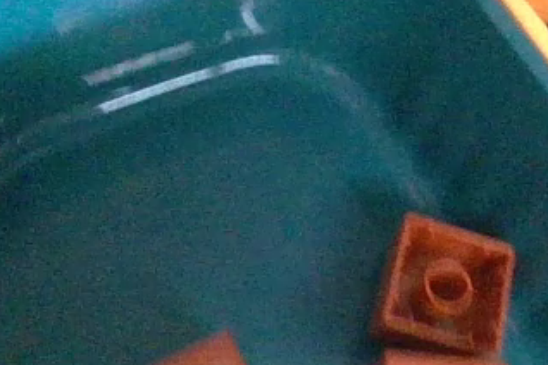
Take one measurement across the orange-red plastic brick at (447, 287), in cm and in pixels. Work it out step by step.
Real size ≈ 3.4 cm
Opposite edges: (385, 273), (507, 301)
Size in the image = sqrt((507 - 385)^2 + (301 - 273)^2) = 125 px
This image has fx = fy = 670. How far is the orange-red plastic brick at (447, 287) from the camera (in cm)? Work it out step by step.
Distance from the camera = focal length * real size / size in the image = 670 * 3.4 / 125 = 18.2 cm
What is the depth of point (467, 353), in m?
0.175
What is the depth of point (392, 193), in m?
0.214
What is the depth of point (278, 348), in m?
0.188
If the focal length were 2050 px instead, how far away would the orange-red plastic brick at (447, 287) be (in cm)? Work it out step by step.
Distance from the camera = focal length * real size / size in the image = 2050 * 3.4 / 125 = 55.8 cm
